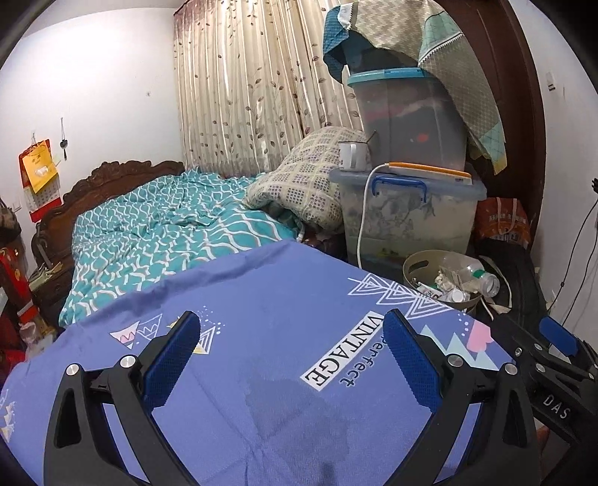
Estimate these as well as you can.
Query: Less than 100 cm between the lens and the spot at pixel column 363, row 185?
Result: Yep.
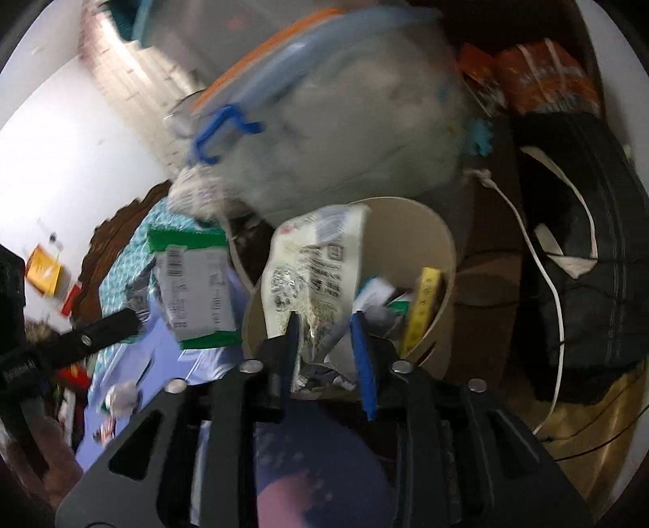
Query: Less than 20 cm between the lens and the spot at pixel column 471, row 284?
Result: Nope.
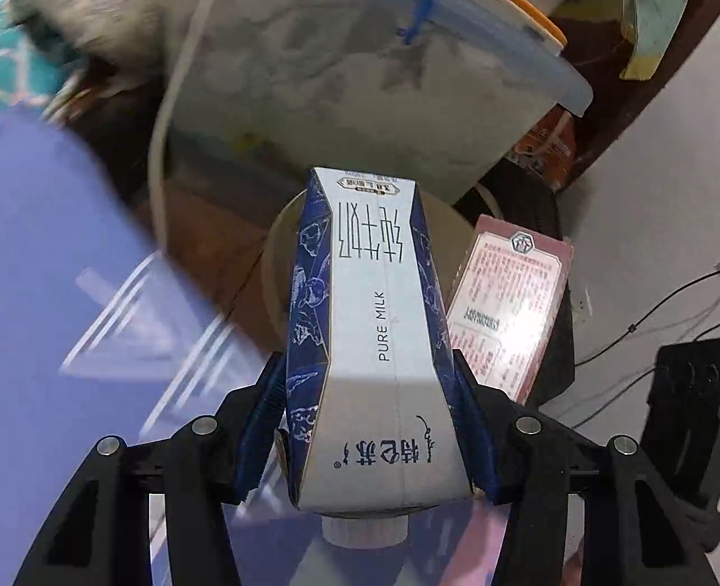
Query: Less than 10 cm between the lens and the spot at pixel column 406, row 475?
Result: Yep.
